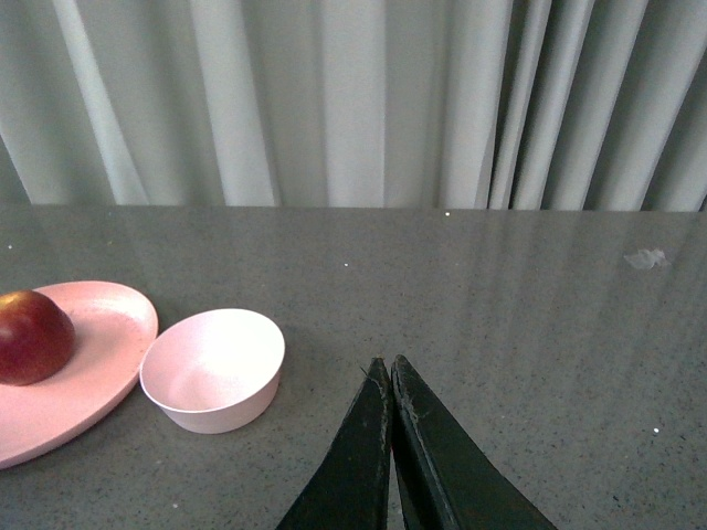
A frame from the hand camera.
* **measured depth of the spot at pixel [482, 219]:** 0.688 m
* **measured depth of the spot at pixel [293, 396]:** 0.390 m
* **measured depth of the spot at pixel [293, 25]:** 0.582 m
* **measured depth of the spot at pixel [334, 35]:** 0.562 m
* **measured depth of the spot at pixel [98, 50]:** 0.584 m
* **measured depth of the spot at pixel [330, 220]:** 0.688 m
